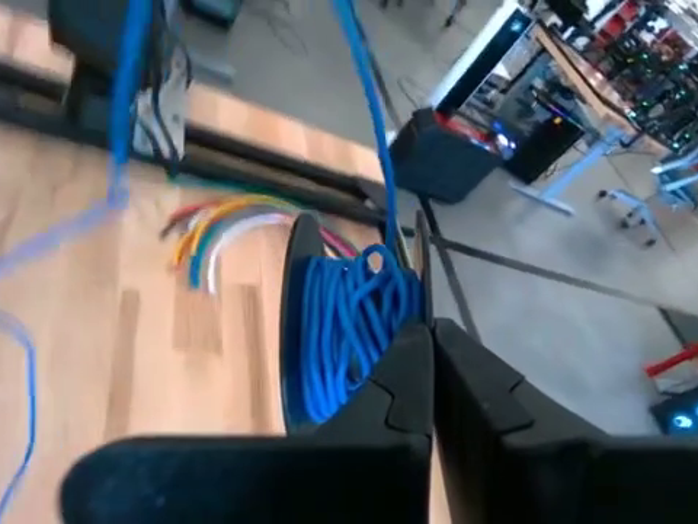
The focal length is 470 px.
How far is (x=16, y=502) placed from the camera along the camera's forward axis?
1.001 ft

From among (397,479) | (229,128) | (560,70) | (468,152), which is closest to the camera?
(397,479)

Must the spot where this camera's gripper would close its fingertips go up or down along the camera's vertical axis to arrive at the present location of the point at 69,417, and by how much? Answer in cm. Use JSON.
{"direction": "down", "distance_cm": 9.3}

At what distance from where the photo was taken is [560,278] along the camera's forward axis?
2.699m

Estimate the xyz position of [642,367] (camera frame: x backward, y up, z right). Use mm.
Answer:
(-2548, -605, 1684)

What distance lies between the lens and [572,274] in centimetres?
281.8

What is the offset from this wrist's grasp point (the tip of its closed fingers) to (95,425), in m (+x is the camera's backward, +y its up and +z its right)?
(-0.243, -0.101, -0.202)

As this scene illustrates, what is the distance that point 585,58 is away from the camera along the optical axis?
327.9cm

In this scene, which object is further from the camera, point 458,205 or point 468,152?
point 458,205

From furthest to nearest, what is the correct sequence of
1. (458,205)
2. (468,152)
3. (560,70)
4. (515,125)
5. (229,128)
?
(515,125) > (560,70) > (458,205) > (468,152) > (229,128)

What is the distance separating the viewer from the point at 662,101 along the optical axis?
3119 millimetres

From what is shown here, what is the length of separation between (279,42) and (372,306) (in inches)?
114.41

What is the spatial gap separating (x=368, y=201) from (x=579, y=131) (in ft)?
9.418

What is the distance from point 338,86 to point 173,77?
233.7 cm

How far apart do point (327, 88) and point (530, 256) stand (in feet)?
4.996

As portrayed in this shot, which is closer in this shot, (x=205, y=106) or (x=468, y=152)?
(x=205, y=106)

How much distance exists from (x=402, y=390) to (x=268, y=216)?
514 millimetres

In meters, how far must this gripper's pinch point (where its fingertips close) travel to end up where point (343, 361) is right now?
0.024

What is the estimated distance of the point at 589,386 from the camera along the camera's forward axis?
7.136 feet

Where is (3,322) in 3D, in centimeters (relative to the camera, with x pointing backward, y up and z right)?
(-36.2, -4.4, -25.4)

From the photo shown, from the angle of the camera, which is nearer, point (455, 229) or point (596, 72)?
point (455, 229)

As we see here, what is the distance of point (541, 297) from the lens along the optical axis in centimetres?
245.4

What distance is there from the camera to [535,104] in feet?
10.110

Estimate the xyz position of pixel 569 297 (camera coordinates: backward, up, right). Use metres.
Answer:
(-2.614, -0.205, 1.280)

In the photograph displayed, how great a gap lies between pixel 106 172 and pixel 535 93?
3.229m

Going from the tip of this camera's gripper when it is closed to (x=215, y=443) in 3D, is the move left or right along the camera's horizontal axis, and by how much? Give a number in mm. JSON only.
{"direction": "left", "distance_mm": 29}

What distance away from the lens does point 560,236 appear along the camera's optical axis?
308.4cm
